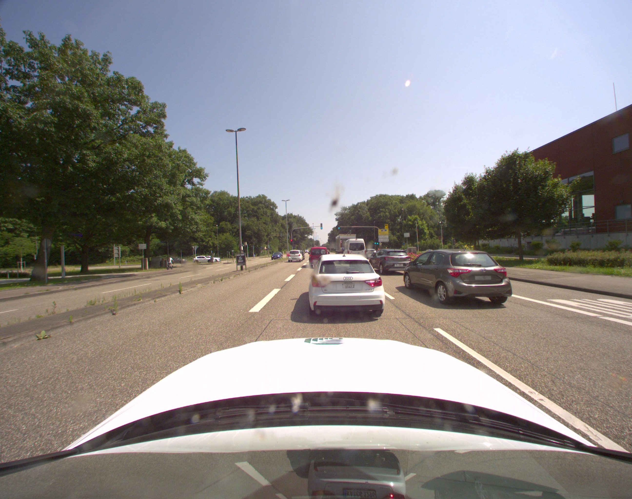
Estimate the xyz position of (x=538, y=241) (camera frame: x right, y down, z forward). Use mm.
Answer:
(21801, -694, 23592)

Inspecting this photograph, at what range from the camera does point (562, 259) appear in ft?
43.9

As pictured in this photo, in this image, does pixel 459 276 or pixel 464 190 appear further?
pixel 464 190

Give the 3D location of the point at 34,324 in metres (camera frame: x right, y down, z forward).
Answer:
(-5.60, 1.48, 4.64)

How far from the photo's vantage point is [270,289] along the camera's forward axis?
9.21 meters

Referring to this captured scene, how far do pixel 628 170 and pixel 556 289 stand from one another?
21667 millimetres

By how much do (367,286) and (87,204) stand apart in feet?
66.4

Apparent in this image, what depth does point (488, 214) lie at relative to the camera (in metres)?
17.5

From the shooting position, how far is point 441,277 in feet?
21.2

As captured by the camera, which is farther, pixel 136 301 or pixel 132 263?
pixel 132 263

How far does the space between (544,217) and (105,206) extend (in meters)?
31.2

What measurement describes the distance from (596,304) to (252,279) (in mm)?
12660

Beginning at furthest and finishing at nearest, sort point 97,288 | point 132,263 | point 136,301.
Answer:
point 132,263
point 97,288
point 136,301

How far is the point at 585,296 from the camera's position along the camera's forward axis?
730cm

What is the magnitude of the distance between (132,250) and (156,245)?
7919 mm

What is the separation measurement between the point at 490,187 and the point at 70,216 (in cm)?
3022

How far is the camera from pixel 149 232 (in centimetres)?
3482

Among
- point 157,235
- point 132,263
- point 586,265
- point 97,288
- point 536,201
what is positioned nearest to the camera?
point 586,265

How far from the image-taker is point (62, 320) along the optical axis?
191 inches

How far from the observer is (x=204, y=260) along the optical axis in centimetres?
5196

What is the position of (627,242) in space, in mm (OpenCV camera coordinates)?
(24062, -474, 18511)

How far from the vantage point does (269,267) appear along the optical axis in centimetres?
2056

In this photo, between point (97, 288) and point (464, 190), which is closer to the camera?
point (97, 288)
